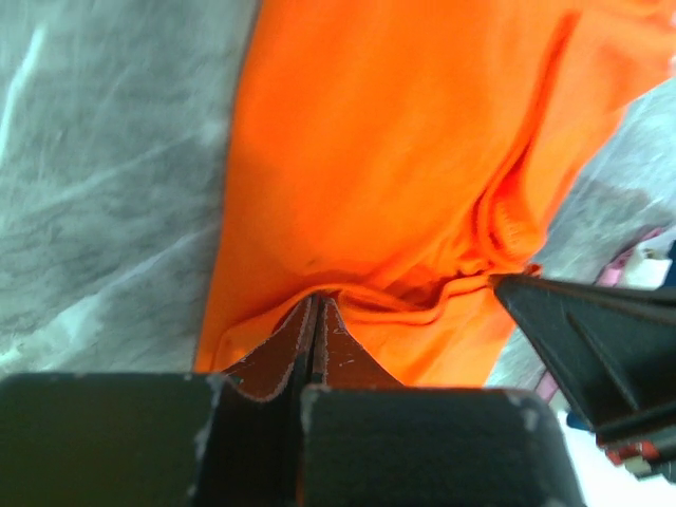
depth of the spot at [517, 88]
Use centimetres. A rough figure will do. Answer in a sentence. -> The estimated depth of the spot at [517, 88] from the camera is 16 cm.
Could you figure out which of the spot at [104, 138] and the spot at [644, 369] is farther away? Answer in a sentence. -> Ranking the spot at [104, 138] and the spot at [644, 369] by depth, the farther comes out as the spot at [644, 369].
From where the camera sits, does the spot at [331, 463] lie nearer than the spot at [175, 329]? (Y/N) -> Y
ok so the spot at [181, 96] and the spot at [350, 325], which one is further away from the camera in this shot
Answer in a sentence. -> When the spot at [181, 96] and the spot at [350, 325] are compared by camera distance, the farther is the spot at [350, 325].
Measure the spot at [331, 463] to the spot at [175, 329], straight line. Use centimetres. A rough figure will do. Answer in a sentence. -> The spot at [331, 463] and the spot at [175, 329] are 12 cm apart.
